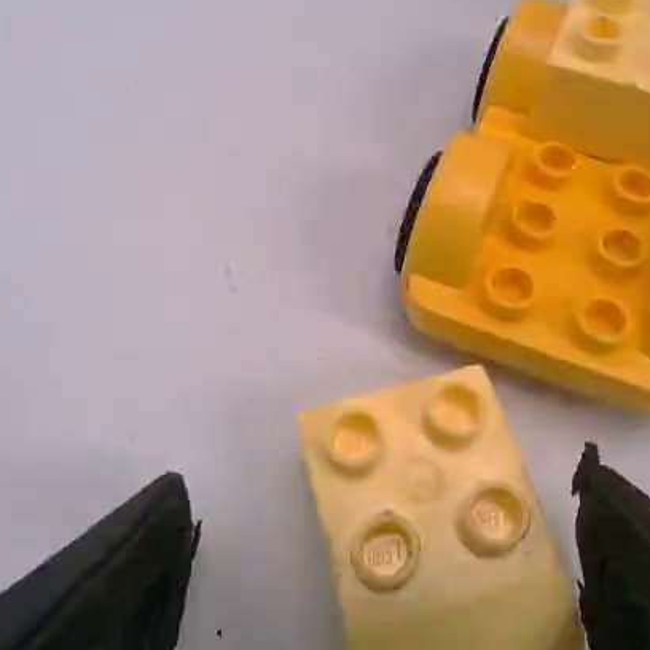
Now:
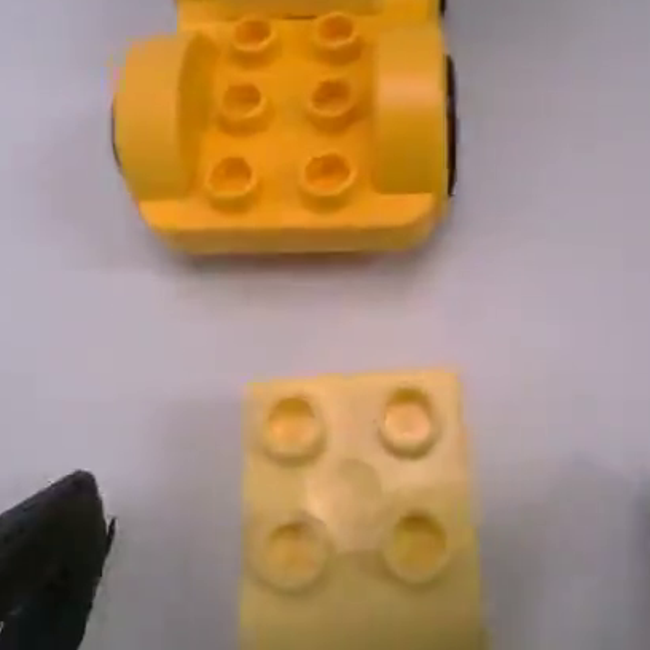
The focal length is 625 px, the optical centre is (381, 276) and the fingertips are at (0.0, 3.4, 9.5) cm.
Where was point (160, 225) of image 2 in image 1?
[422, 304]
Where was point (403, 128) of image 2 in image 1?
out of view
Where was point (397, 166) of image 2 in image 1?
out of view
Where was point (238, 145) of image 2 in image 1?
[520, 258]
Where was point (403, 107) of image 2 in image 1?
out of view
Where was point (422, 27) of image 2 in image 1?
out of view
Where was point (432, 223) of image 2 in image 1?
out of view
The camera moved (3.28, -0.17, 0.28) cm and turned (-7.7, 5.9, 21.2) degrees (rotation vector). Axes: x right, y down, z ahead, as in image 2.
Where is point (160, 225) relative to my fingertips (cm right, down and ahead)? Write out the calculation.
In image 1: (422, 304)
Lens distortion: small
With the camera's turn undone = (422, 304) rotated by (7.7, -5.9, -21.2) degrees = (351, 217)
Shift in x = 351 - 160 = 191 px
Pixels from centre = 351 - 381 = -30 px
Depth = (focal length * move right - pixels from centre * move ahead) / shift = (625 * 3.28 - (-30) * 0.28) / 191 = (2050 - (-8.4)) / 191 = 2058.4 / 191 = 10.8 cm
Right of the camera = (x - centre x) * depth / focal length = (160 - 381) * 10.8 / 625 = -3.8 cm
Down from the camera = (y - centre y) * depth / focal length = (225 - 276) * 10.8 / 625 = -0.9 cm
Offset = (right, down, depth) - fingertips = (-3.8, -0.9, 10.8) - (0.0, 3.4, 9.5) = (-3.8, -4.3, 1.3) cm
If I closed now, would that point be between the fingertips? no
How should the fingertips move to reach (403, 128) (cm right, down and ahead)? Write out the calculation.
In image 1: out of view, so can't triangulate
Depth ~ 10.0 cm
Right of the camera = (x - centre x) * depth / focal length = (403 - 381) * 10.0 / 625 = 0.4 cm
Down from the camera = (y - centre y) * depth / focal length = (128 - 276) * 10.0 / 625 = -2.4 cm
Offset = (right, down, depth) - fingertips = (0.4, -2.4, 10.0) - (0.0, 3.4, 9.5) = (0.4, -5.8, 0.5) cm
If I closed now, would that point be between the fingertips? no
